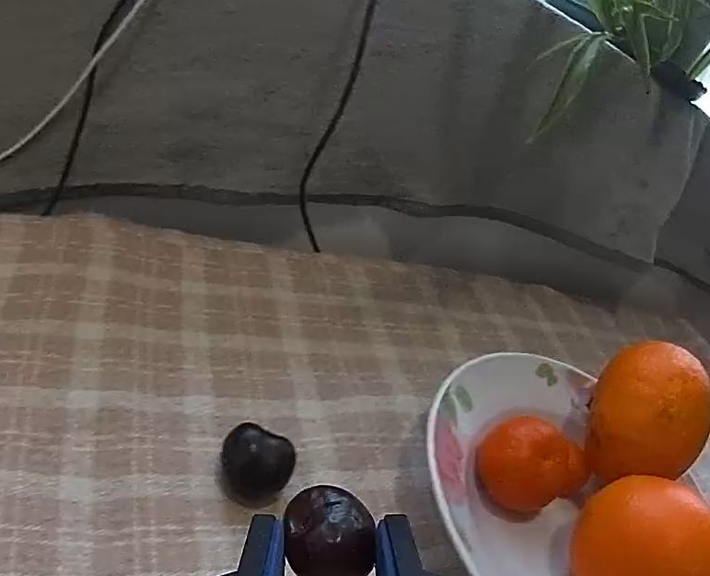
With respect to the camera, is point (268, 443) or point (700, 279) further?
point (700, 279)

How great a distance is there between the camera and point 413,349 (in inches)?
12.05

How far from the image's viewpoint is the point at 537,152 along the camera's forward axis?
378mm

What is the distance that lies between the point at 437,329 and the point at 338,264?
0.236 ft

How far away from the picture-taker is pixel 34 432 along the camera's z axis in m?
0.180

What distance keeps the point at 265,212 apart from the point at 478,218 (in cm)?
15.8

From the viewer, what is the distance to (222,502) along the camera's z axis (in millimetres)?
190

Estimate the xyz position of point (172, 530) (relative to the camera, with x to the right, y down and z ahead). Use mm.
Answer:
(-62, 81, 173)

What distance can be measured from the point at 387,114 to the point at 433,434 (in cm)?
20.1

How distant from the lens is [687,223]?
0.463 meters

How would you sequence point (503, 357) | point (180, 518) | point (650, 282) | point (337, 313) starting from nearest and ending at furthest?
point (180, 518) < point (503, 357) < point (337, 313) < point (650, 282)

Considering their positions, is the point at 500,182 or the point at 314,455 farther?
the point at 500,182

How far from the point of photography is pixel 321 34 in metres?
0.286

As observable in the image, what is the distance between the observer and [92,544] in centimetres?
15.7

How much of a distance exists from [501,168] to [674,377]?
0.675 feet

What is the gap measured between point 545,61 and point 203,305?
258 millimetres

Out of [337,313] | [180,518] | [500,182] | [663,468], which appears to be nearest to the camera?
[180,518]

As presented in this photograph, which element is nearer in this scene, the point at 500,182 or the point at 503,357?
the point at 503,357

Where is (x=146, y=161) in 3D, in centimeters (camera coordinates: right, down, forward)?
(-11.5, -7.5, 30.1)

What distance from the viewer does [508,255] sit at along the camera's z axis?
1.422 feet

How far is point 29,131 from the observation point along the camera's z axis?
266mm

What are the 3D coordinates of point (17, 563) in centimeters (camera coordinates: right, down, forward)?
(-10.7, 8.3, 14.0)

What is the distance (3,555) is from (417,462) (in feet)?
0.572
